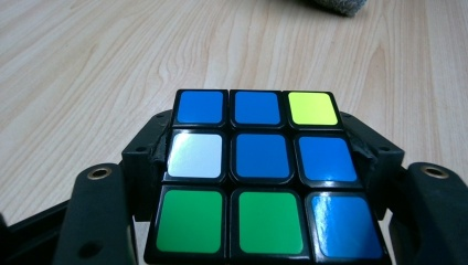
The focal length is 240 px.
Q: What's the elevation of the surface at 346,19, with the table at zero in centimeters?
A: About 0 cm.
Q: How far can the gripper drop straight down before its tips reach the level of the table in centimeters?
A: About 4 cm.
